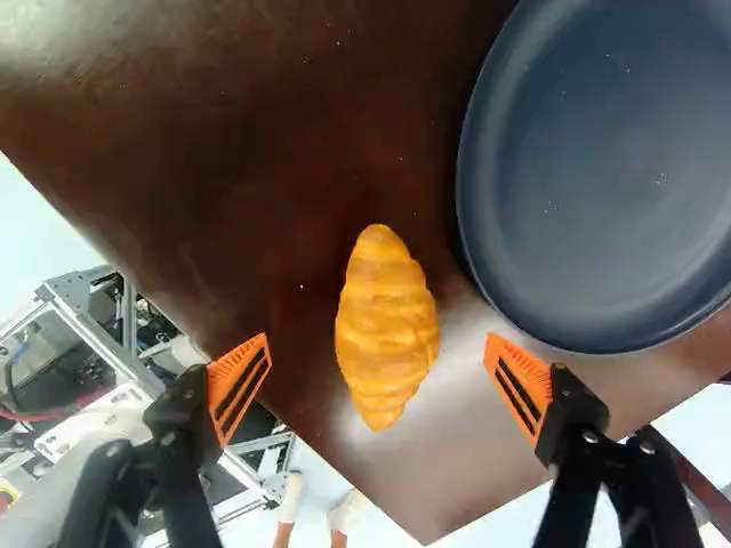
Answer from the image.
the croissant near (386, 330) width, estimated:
2.5 in.
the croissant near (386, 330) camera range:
6.1 in.
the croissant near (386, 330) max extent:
5.4 in.
